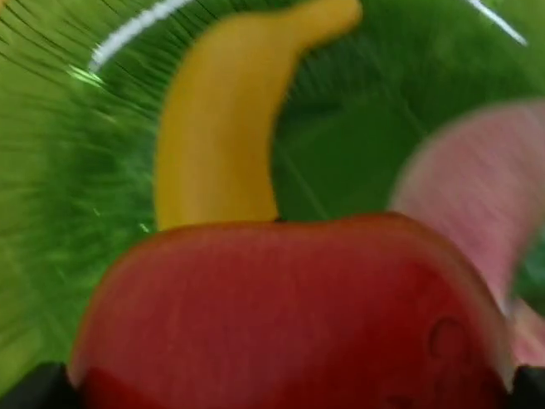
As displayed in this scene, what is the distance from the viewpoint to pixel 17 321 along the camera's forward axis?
0.22 meters

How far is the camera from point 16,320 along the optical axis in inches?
8.81

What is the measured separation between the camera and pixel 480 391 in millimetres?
106

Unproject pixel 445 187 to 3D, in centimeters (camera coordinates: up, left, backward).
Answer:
(0.5, -4.8, -20.8)

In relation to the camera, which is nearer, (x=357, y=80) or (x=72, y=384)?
(x=72, y=384)

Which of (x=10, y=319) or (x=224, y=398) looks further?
(x=10, y=319)

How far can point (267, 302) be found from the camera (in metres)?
0.10

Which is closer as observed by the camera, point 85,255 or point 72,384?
point 72,384

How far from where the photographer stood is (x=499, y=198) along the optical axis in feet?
0.66

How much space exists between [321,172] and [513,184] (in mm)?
81

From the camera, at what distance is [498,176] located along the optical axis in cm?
20.5

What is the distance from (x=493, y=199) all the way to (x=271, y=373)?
0.12m

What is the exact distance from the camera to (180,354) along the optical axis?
0.326 feet

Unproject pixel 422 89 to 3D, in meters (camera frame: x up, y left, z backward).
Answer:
(0.043, -0.056, -0.283)

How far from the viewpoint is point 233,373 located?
97 mm

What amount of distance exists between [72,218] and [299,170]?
8.0cm

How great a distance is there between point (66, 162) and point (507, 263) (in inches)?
5.36

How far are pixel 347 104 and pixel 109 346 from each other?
187 mm

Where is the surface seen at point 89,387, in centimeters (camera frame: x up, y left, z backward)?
(-2.6, 2.6, -10.7)

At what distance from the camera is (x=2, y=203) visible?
22.4 cm
